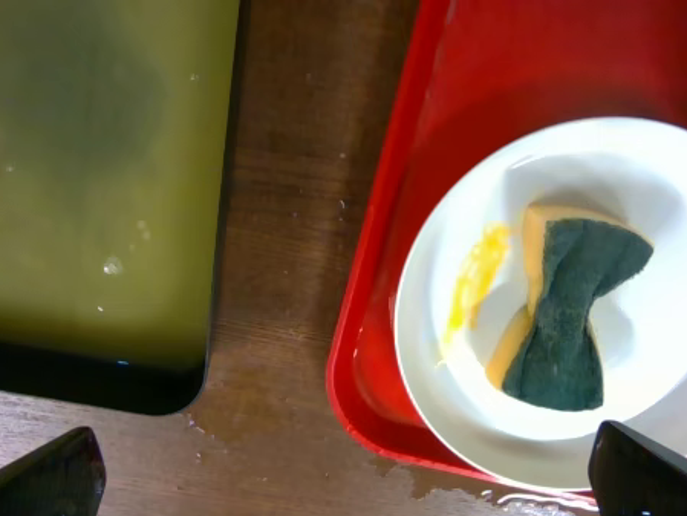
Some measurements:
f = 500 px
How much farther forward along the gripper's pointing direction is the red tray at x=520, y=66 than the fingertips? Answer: About 18.0 cm.
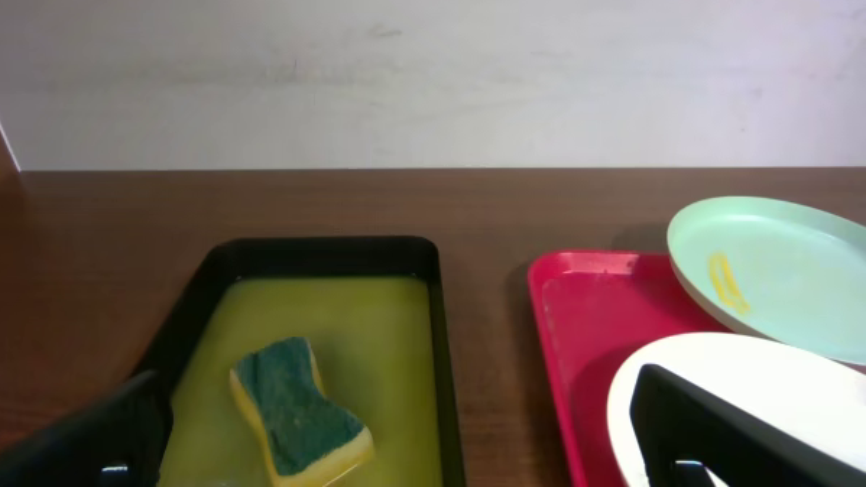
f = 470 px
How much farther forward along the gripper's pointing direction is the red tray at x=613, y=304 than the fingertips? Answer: About 23.9 cm.
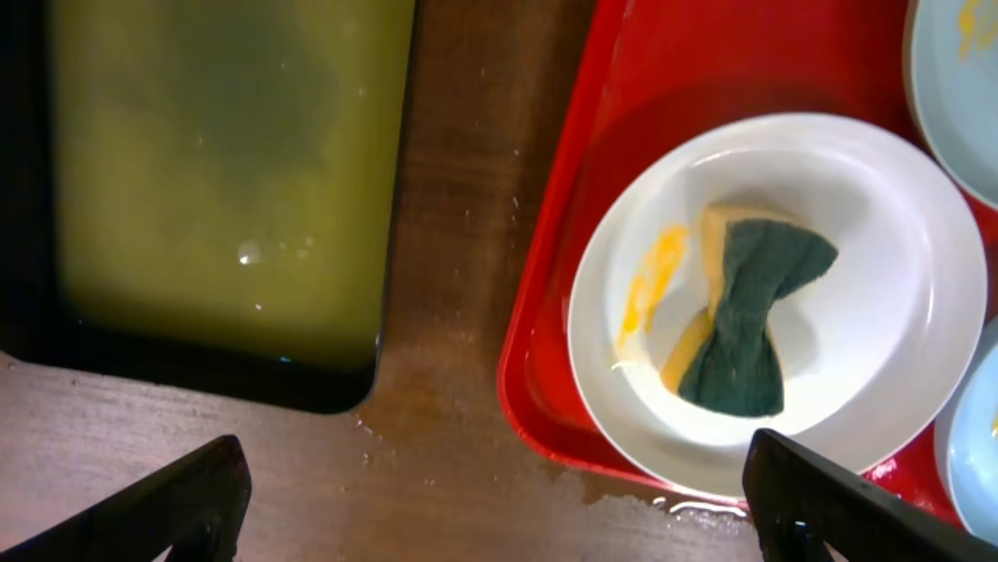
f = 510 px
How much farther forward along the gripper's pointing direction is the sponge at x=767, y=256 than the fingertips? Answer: About 12.6 cm.
